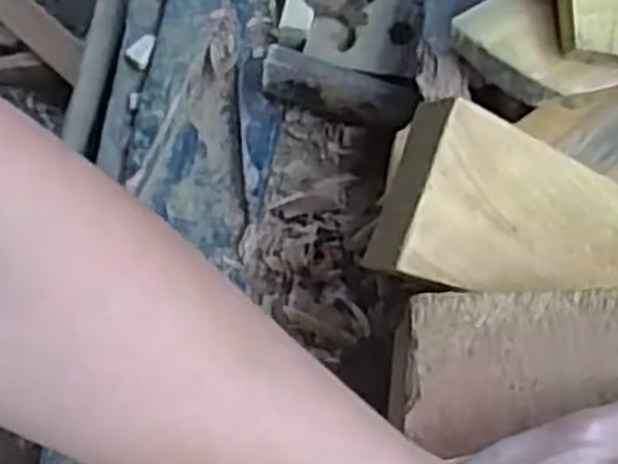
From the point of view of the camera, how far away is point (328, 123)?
0.636m

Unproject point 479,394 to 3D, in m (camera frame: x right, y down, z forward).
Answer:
(0.077, 0.073, 0.400)

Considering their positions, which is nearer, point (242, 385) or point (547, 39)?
point (242, 385)

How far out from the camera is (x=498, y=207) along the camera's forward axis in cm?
47.5

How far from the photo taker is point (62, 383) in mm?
221

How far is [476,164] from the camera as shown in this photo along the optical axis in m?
0.466

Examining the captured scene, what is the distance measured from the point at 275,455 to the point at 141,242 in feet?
0.256

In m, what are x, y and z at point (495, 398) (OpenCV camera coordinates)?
(0.084, 0.075, 0.399)

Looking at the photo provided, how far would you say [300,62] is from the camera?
0.606 metres

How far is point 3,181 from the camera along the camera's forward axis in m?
0.201

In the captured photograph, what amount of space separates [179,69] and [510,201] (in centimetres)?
27.2

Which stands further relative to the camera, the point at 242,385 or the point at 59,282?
the point at 242,385

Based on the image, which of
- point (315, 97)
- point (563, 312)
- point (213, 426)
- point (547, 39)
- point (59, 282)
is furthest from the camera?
point (315, 97)

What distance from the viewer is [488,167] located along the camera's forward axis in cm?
46.9

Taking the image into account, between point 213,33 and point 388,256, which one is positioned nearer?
point 388,256

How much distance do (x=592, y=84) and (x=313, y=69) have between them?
0.601 ft

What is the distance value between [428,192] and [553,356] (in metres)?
0.105

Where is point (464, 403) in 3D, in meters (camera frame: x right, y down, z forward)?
(0.070, 0.077, 0.398)

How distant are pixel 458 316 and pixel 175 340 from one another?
212mm

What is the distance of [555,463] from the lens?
344 millimetres

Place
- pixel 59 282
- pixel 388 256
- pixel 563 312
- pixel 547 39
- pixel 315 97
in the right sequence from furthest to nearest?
pixel 315 97
pixel 547 39
pixel 388 256
pixel 563 312
pixel 59 282

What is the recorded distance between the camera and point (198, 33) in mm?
647

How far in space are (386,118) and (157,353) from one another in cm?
39.0
